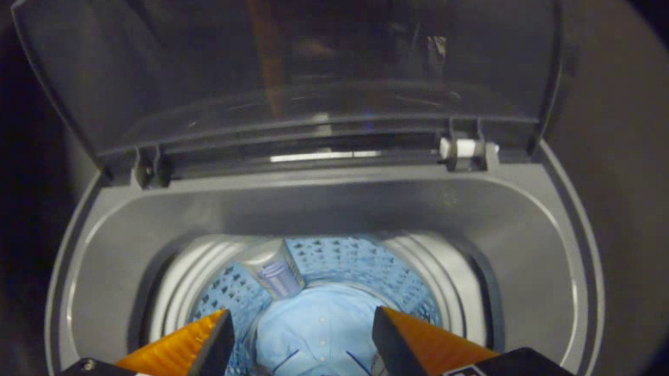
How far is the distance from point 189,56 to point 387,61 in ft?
0.42

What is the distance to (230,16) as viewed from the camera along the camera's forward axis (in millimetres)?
130

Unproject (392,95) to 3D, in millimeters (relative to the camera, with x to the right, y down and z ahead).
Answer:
(42, -75, 186)

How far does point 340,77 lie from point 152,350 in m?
0.20

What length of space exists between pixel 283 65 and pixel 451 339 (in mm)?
197

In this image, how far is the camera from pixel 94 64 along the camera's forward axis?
0.13 metres

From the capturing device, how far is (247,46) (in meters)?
0.15

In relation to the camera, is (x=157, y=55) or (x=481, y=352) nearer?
(x=481, y=352)

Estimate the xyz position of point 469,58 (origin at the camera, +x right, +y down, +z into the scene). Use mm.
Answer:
(94, -101, 156)

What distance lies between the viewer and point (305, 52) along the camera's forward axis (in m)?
0.16

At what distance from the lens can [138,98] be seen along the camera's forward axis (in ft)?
0.55

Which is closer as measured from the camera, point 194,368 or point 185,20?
point 194,368

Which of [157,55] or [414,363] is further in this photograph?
[157,55]

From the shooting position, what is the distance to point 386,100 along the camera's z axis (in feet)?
0.62

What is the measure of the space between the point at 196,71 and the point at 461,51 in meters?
0.18

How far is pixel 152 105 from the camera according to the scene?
0.18 metres

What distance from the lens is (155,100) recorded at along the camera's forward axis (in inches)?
6.81
